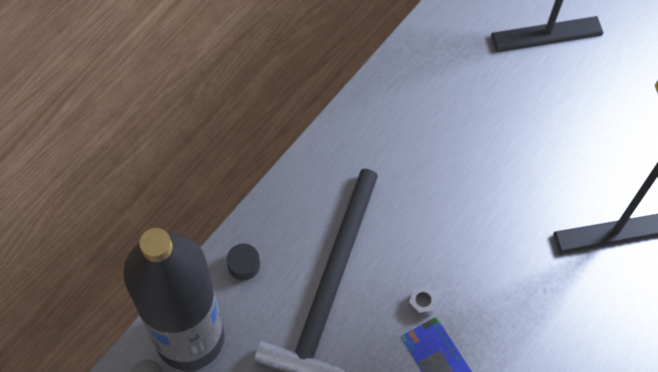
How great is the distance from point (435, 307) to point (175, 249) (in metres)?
0.410

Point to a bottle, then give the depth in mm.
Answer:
[175,298], 1055 mm

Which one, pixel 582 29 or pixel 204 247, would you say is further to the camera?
pixel 582 29

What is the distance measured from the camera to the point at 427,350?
1.285 metres

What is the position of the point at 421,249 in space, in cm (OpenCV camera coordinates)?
(12.2, 8.3, 134.6)

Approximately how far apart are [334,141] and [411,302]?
0.848 feet

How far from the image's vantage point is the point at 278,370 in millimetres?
1273

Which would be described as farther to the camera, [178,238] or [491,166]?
[491,166]

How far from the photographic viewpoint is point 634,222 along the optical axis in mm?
1353

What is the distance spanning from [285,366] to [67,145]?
1.142m

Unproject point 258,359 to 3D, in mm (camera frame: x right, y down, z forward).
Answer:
(-86, 212, 1257)

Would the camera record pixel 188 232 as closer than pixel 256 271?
No

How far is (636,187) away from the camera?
54.66 inches

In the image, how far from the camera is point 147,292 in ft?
3.446

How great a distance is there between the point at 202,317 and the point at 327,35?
1.326 m

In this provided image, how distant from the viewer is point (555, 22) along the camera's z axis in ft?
4.776

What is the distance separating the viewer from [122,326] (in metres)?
2.050

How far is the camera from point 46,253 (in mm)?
2116
